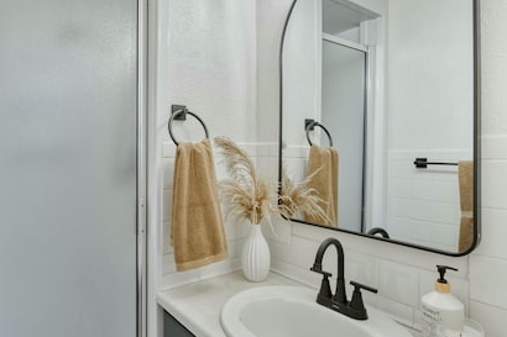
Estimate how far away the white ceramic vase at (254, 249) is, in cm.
124.5
